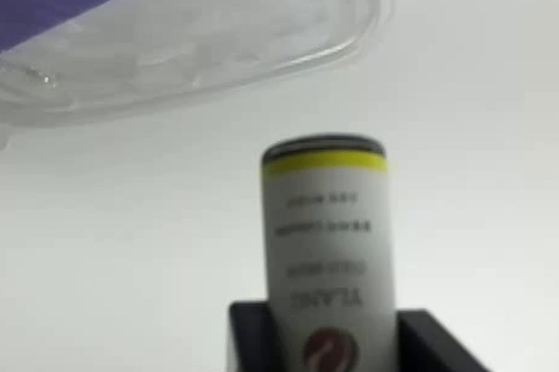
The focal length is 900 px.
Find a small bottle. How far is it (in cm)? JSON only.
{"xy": [322, 170], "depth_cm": 15.8}
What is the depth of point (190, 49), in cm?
33.0
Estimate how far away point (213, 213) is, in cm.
38.4
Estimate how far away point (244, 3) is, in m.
0.32
